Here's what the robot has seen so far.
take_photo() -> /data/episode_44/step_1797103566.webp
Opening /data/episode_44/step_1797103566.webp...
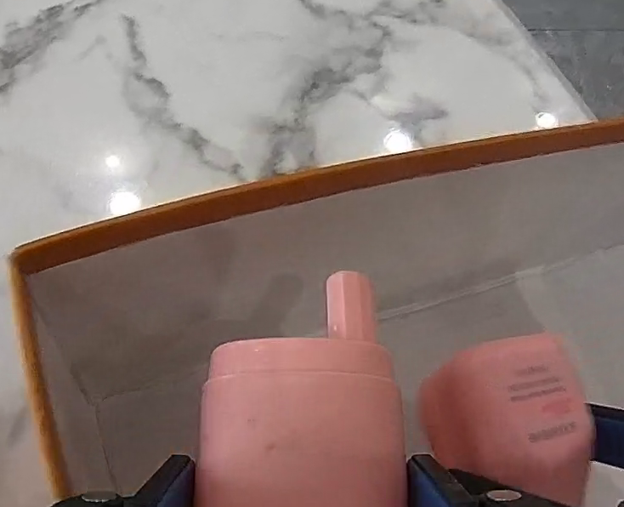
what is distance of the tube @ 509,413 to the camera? 6.4 inches.
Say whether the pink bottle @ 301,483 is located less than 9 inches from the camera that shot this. Yes.
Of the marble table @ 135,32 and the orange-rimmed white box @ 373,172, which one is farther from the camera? The marble table.
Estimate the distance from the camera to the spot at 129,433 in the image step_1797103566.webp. 8.9 inches.
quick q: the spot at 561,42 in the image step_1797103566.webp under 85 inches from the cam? Yes.
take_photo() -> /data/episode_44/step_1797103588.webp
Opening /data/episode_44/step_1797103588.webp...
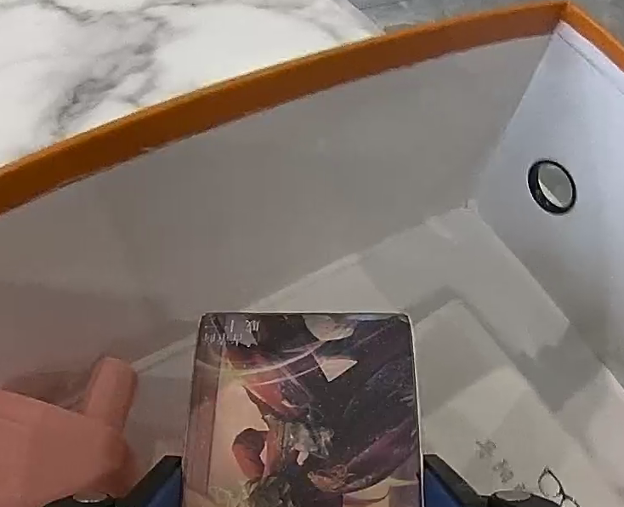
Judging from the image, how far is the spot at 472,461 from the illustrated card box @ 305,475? 2.9 inches.
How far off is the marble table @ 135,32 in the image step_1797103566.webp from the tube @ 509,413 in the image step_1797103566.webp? 12.0 inches.
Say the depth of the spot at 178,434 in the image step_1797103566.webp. 9.1 inches.
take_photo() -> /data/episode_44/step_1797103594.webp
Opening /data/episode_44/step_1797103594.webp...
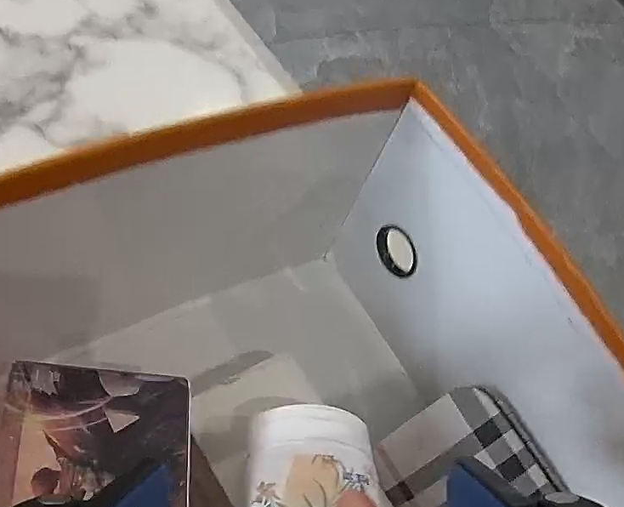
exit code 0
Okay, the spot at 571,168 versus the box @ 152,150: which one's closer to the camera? The box @ 152,150.
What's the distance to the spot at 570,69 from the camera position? 51.8 inches.
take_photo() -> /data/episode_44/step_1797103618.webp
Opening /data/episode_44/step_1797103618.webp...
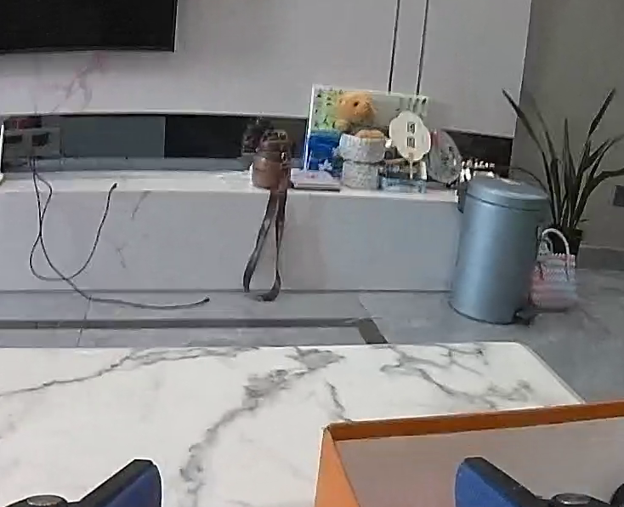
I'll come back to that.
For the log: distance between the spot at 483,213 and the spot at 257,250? 25.4 inches.
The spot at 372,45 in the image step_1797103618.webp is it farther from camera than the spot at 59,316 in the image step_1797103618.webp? Yes.
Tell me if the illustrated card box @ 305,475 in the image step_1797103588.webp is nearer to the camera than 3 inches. No.
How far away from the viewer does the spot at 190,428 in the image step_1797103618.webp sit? 20.1 inches.
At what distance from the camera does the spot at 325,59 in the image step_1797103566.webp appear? 14.2 inches.
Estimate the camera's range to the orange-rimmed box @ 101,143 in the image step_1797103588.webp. 5.0 inches.
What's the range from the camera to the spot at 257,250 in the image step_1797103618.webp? 71.0 inches.
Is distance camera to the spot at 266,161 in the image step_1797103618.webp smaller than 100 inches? Yes.
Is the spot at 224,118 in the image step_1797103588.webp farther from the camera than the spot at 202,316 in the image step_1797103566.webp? No.
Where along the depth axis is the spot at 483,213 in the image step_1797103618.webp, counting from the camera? 68.1 inches.
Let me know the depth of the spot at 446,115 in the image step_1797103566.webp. 13.8 inches.
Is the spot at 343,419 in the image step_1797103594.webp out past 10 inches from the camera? No.
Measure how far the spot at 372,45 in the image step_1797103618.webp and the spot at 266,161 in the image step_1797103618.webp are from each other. 20.7 inches.
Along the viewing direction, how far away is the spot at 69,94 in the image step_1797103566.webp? 12.7 inches.
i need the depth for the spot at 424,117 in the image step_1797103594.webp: 8.6 inches.
